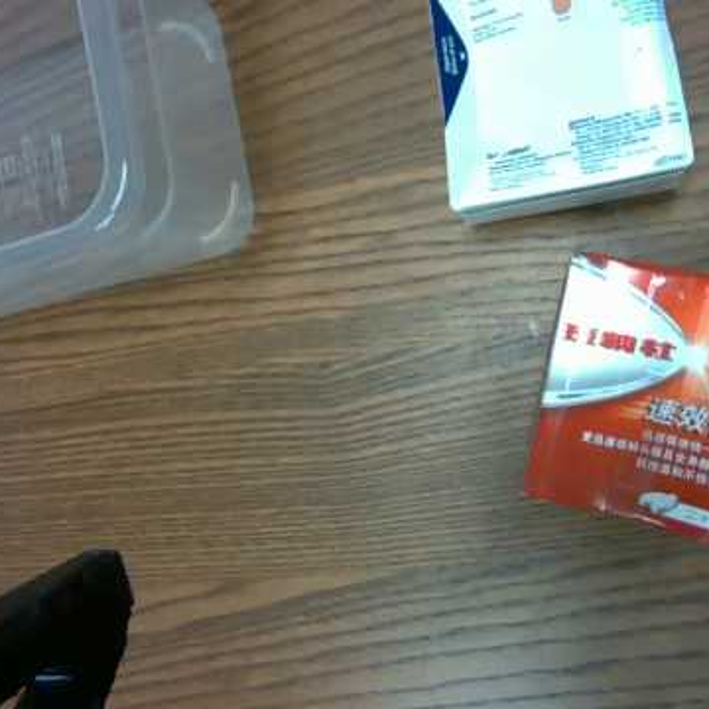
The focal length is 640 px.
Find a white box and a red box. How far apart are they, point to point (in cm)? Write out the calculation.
White box: at (558, 69), depth: about 20.9 cm
Red box: at (668, 333), depth: about 20.9 cm
Gap in the image plane: about 9.4 cm
Depth gap = 20.9 - 20.9 = 0.0 cm
Distance = sqrt(gap in the image plane^2 + depth gap^2) = sqrt(9.4^2 + 0.0^2) = 9.4 cm
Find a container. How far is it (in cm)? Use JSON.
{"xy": [24, 156], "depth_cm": 30.5}
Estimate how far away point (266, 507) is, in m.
0.28
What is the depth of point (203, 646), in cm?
29.0
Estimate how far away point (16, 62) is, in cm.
30.4
